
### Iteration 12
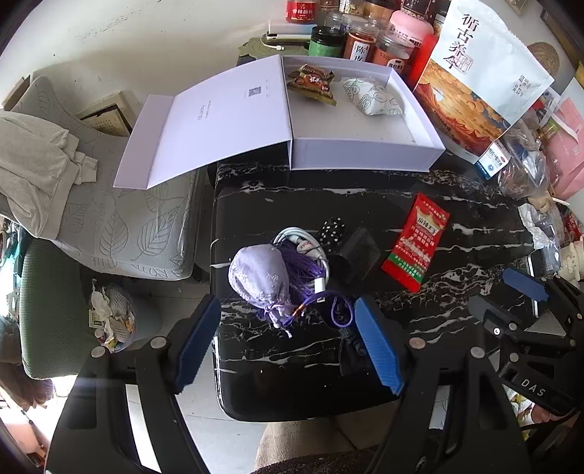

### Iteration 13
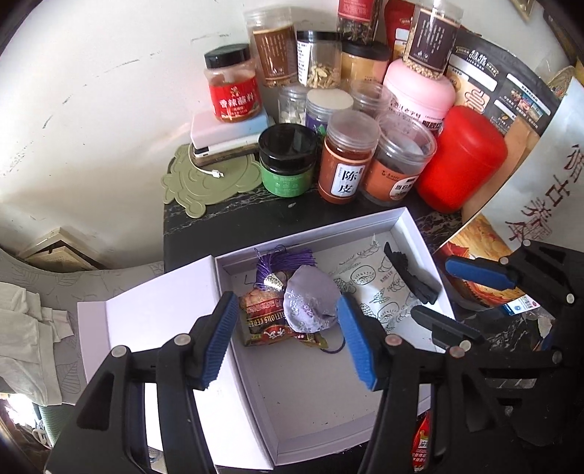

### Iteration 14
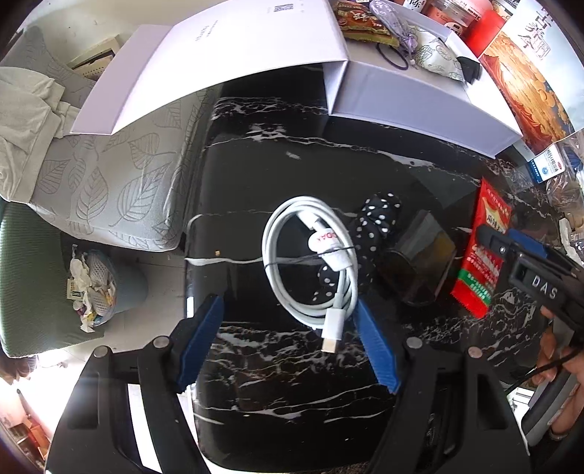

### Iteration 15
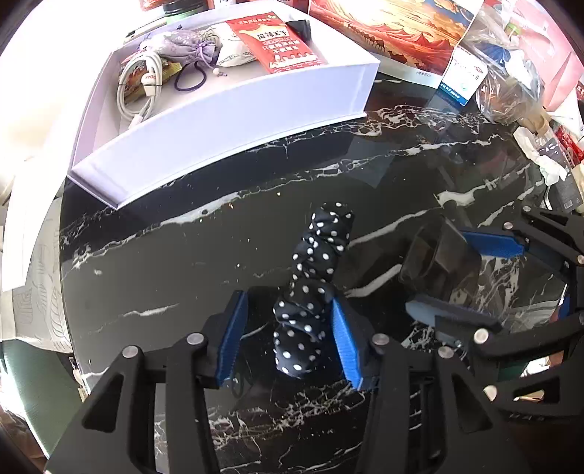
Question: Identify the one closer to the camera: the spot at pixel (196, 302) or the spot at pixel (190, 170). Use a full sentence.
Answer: Of the spot at pixel (196, 302) and the spot at pixel (190, 170), the one in front from the camera's view is the spot at pixel (196, 302).

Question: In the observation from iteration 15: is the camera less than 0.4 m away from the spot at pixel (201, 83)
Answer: yes

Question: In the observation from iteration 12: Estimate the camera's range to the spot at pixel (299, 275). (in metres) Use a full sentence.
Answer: Looking through the camera, the spot at pixel (299, 275) is about 0.249 m away.

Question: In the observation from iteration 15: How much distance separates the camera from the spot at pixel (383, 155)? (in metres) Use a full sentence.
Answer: The picture puts the spot at pixel (383, 155) at a depth of 0.180 m.

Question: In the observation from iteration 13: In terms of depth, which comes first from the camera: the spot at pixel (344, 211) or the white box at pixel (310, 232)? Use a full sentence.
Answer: Depth-wise, of the spot at pixel (344, 211) and the white box at pixel (310, 232), the nearer is the white box at pixel (310, 232).

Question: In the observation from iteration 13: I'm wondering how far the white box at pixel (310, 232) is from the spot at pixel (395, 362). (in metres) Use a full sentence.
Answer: Measured point to point, the spot at pixel (395, 362) and the white box at pixel (310, 232) are 0.212 m apart.

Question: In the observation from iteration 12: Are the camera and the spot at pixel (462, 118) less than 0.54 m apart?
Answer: yes

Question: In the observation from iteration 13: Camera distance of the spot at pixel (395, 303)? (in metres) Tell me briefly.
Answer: The spot at pixel (395, 303) sits 0.253 m from the camera.

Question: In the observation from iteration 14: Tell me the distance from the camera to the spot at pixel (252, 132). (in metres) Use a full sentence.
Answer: The z-distance from the camera to the spot at pixel (252, 132) is 0.174 m.

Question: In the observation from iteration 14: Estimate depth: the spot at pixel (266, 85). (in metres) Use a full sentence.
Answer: From where the picture was taken, the spot at pixel (266, 85) is about 0.191 m away.

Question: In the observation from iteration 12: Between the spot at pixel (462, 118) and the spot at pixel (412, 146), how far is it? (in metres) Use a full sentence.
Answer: From the spot at pixel (412, 146) to the spot at pixel (462, 118) it is 0.178 m.

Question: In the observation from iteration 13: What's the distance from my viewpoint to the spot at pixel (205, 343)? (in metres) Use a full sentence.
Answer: From the lens, the spot at pixel (205, 343) is about 0.072 m away.

